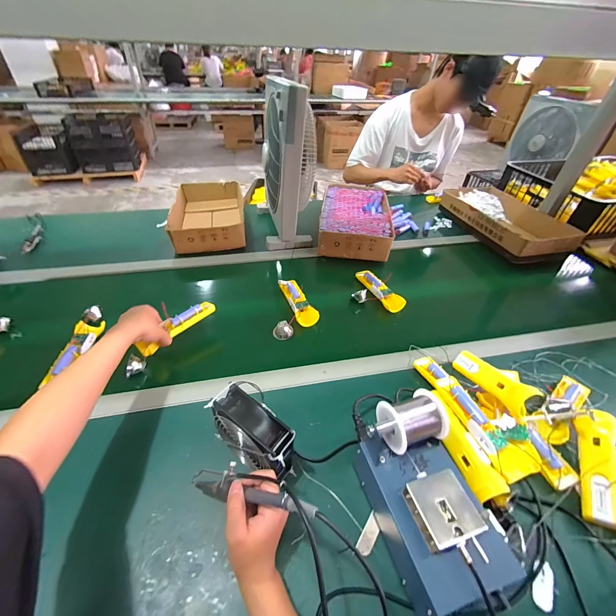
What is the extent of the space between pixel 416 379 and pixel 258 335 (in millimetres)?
392

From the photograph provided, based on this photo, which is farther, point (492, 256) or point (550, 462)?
point (492, 256)

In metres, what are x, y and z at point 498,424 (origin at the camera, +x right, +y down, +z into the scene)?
(0.298, 0.182, 0.487)

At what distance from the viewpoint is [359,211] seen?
101.7cm

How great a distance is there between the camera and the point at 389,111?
1.275 meters

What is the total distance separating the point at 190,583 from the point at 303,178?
0.881 metres

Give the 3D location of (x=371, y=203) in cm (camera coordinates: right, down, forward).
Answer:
(22.7, -37.8, 108.1)

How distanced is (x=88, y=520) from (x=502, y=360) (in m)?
0.755

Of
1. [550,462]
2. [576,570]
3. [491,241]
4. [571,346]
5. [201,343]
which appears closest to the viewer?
[576,570]

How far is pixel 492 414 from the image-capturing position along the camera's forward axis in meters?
0.511

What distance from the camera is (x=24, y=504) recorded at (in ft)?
0.859

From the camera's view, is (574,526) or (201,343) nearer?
(574,526)

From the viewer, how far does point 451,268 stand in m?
1.093

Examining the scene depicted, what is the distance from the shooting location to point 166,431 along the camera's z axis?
0.489 m

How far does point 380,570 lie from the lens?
378 millimetres

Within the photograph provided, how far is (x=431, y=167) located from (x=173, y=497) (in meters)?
1.528

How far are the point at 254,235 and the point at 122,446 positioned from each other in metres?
0.699

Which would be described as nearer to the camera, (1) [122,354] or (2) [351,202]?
(1) [122,354]

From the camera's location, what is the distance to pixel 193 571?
1.203 feet

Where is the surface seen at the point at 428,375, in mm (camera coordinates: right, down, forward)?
(228, 127, 584)

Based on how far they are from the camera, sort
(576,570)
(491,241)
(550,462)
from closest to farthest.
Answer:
(576,570) → (550,462) → (491,241)

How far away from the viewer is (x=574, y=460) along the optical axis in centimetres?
48.4

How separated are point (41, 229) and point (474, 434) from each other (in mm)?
1268
